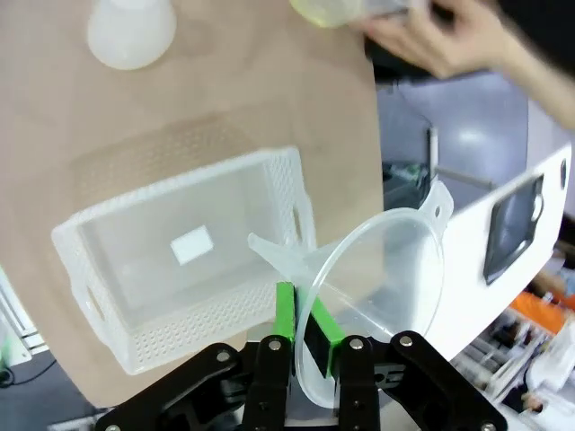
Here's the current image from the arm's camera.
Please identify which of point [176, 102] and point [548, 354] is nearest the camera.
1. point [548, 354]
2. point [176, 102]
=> 2. point [176, 102]
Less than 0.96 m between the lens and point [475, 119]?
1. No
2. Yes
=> 1. No
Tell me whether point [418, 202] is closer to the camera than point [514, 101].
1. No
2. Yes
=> 2. Yes
